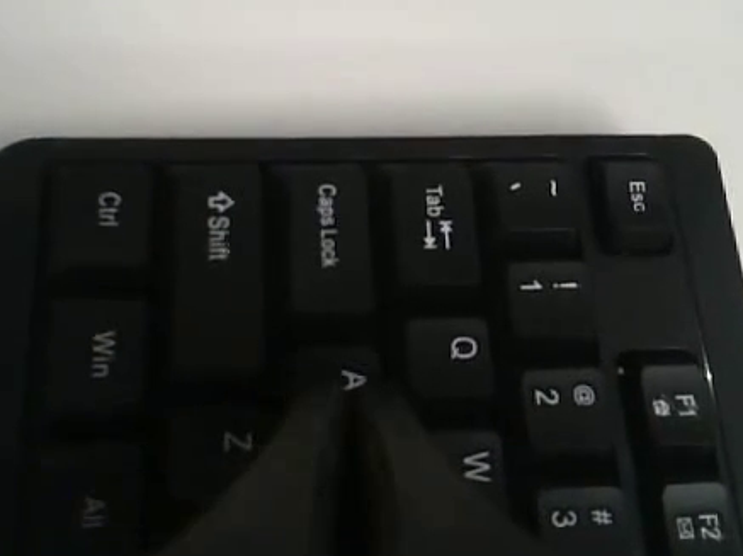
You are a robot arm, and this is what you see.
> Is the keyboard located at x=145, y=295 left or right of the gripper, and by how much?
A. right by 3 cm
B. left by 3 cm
B
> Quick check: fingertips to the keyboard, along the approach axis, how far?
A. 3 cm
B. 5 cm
A
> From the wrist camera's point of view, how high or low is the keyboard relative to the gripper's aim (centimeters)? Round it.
up by 2 cm
